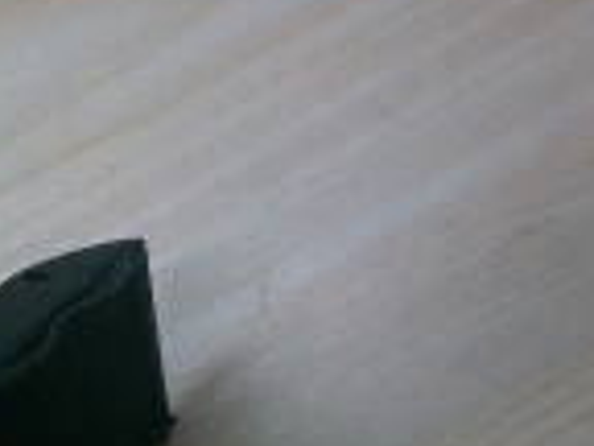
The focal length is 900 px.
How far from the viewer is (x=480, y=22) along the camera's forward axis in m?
0.12

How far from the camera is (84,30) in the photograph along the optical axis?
13.7cm

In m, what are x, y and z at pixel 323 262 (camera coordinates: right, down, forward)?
(0.004, 0.005, 0.113)

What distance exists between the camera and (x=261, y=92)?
126 mm

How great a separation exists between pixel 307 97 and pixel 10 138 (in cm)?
4.0

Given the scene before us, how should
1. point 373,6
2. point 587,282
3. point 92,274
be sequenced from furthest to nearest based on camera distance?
point 373,6
point 587,282
point 92,274

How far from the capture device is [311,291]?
112 millimetres

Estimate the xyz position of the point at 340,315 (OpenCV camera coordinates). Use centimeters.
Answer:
(0.6, 1.1, 11.0)

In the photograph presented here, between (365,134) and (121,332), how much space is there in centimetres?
4.8

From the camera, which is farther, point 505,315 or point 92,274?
point 505,315

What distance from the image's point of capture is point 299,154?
12.1 centimetres

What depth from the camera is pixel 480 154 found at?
0.12 meters

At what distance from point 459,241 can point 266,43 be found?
1.63 inches

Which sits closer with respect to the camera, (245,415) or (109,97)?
(245,415)

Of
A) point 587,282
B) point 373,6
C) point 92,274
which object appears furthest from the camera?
point 373,6

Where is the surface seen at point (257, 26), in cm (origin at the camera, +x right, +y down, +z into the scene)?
(-0.5, -2.8, 13.2)

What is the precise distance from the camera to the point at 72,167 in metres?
0.13

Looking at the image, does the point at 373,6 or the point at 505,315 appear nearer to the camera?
the point at 505,315

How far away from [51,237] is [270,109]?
0.03 metres

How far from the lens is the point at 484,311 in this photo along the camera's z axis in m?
0.11

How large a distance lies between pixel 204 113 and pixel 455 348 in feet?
0.16

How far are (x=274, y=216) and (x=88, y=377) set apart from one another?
0.04m

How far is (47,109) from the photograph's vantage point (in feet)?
0.43
